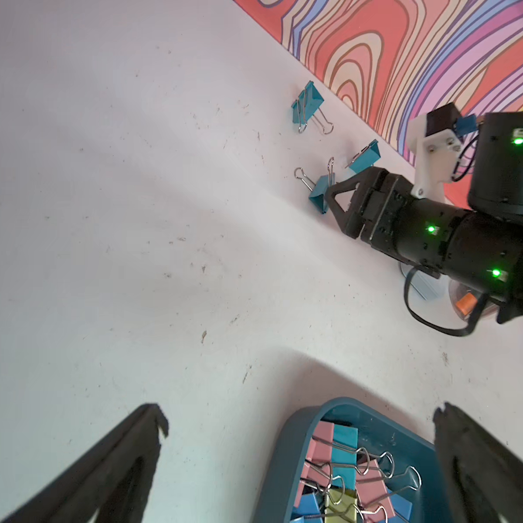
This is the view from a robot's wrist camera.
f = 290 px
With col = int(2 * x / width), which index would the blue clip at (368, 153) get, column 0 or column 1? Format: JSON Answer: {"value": "column 1"}
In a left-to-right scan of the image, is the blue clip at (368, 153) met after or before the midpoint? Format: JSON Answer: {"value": "after"}
